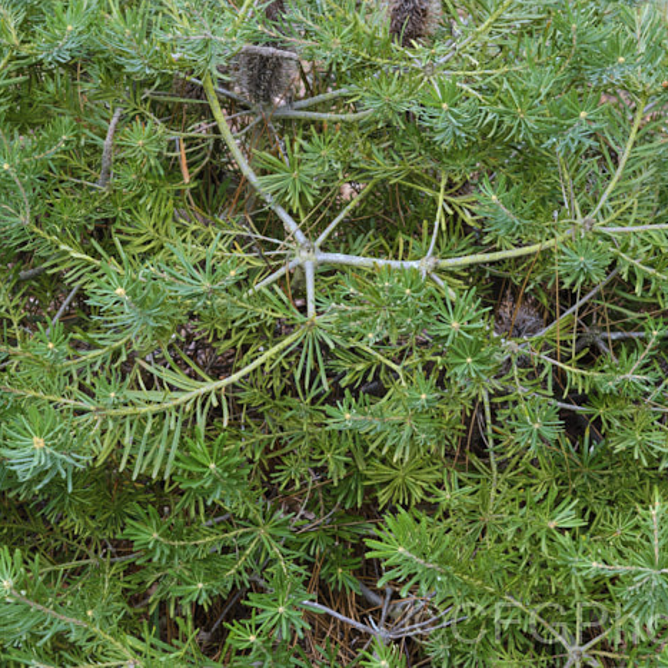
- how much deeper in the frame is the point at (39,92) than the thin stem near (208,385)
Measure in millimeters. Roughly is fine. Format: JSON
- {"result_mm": 127}
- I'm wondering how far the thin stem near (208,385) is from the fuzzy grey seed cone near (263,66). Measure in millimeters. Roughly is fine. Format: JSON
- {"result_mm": 258}
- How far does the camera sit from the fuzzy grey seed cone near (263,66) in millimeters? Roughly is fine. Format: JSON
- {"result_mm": 916}
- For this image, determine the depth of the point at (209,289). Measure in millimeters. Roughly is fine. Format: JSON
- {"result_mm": 785}
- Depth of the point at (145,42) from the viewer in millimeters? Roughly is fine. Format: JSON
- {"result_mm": 859}
